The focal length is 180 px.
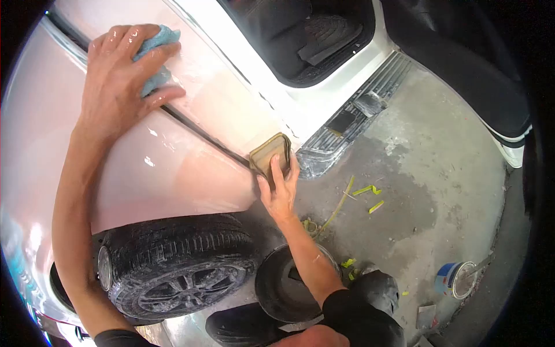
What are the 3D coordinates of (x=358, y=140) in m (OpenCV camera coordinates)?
(0.557, -0.209, 0.930)

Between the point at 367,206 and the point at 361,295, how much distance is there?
60.0 centimetres

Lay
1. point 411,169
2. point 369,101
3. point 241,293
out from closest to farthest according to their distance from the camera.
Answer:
1. point 369,101
2. point 411,169
3. point 241,293

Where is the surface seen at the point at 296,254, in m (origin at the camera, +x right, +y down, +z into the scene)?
(0.078, 0.194, 0.401)

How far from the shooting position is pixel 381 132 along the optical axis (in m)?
0.877

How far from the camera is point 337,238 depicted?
30.96 inches

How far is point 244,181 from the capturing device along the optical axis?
0.400 m

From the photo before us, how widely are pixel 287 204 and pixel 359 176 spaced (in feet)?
2.165

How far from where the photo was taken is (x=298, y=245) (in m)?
0.399

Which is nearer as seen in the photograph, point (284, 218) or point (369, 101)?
point (284, 218)

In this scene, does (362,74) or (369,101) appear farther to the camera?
(369,101)

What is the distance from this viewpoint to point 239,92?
0.840ft

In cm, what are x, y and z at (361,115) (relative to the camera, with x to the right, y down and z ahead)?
(37.6, -23.2, 58.8)

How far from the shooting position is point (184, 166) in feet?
0.879

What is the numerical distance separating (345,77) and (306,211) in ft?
2.198

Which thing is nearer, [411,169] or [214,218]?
[214,218]

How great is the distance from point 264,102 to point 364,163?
0.809m

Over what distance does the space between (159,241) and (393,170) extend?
107.2cm

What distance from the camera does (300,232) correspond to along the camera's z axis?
1.336 ft

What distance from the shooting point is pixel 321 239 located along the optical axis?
0.820 m

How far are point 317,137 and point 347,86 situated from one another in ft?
0.755

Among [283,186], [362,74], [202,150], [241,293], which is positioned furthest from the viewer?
[241,293]

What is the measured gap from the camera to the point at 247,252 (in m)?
0.618
